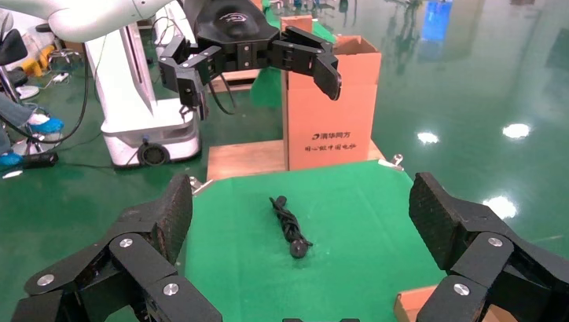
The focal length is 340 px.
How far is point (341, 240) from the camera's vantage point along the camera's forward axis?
0.75 m

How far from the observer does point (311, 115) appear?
4.897ft

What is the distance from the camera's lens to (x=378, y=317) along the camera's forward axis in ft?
1.94

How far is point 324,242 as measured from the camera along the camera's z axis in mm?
741

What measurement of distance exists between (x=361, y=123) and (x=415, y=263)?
921 millimetres

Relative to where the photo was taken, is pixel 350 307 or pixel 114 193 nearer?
pixel 350 307

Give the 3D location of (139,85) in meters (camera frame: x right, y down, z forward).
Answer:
(-0.859, -0.444, 2.021)

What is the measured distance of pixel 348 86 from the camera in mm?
1423

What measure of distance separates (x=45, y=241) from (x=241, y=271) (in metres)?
1.60

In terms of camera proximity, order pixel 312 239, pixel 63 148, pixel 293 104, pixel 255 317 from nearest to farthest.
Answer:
pixel 255 317
pixel 312 239
pixel 293 104
pixel 63 148

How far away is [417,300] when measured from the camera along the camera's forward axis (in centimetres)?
58.5

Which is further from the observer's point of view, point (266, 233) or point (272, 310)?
point (266, 233)

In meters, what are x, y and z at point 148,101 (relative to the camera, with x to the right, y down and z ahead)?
(-0.833, -0.363, 2.096)

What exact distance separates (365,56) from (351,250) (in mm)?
879

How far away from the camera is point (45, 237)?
1785mm

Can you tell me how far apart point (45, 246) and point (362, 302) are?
177.9cm

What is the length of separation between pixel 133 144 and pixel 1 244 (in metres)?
0.85

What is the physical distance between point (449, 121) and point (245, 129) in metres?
1.38

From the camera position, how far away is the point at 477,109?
2.35m

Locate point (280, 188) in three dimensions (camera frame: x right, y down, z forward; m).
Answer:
(-0.010, 0.074, 0.902)

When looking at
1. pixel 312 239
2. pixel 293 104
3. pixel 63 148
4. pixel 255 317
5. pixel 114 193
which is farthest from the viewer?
pixel 63 148

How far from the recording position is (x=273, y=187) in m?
0.91

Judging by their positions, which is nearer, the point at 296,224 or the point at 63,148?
the point at 296,224
